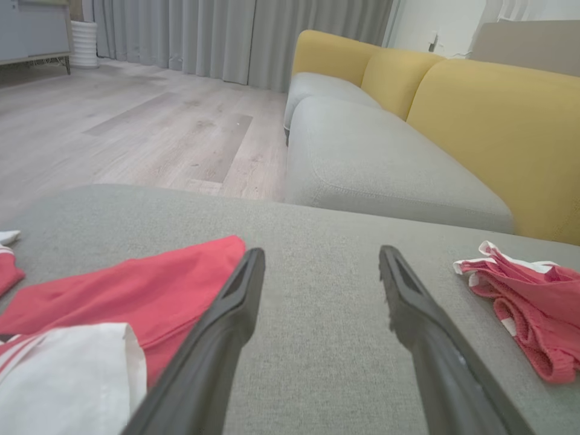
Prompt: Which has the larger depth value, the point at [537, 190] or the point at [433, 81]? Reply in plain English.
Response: My answer is the point at [433, 81].

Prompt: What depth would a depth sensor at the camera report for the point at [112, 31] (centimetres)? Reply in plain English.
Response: The depth is 329.8 cm.

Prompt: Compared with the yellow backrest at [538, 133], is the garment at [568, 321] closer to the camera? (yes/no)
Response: Yes.

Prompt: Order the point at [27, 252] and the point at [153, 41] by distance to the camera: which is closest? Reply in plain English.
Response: The point at [27, 252], it seems.

